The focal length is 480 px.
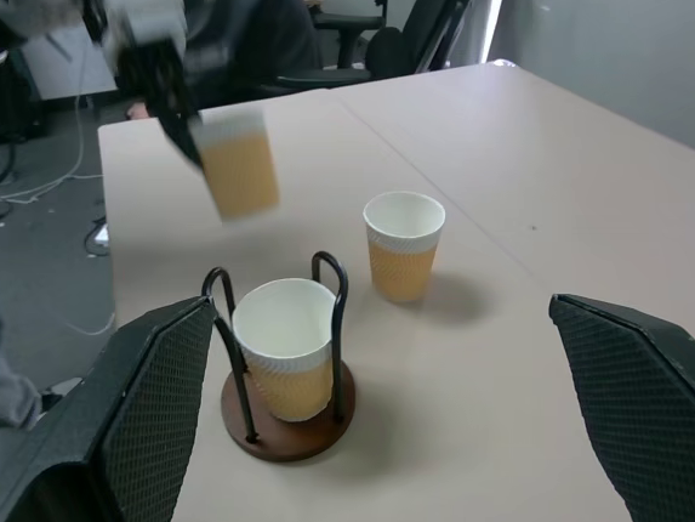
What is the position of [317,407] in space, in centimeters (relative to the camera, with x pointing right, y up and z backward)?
(-2.2, -10.5, -34.6)

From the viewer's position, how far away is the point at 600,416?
88 mm

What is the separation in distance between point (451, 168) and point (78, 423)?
24.91 inches

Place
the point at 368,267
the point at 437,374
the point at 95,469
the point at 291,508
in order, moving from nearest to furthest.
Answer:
the point at 95,469 < the point at 291,508 < the point at 437,374 < the point at 368,267

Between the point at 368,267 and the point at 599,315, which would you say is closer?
the point at 599,315

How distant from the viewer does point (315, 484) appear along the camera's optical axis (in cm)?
31.9

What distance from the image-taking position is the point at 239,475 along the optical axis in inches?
12.70

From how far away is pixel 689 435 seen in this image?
0.07 metres

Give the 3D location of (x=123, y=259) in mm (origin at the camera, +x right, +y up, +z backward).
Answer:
(-236, 2, -501)

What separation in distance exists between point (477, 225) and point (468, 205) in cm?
4.1

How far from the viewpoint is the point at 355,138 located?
716 mm

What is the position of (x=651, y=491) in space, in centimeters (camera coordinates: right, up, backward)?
(4.6, -3.5, -7.4)

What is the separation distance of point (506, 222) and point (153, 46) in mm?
398

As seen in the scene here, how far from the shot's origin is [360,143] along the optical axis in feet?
2.31

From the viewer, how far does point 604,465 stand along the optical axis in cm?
8.8

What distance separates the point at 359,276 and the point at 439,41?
3.572 ft

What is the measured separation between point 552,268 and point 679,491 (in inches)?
17.85

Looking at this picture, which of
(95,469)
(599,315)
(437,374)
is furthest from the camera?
(437,374)

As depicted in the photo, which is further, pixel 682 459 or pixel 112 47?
pixel 112 47

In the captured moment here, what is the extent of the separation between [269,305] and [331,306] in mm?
43

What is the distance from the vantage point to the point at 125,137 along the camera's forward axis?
2.343ft

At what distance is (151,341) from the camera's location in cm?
7.4

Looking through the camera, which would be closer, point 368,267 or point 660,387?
point 660,387
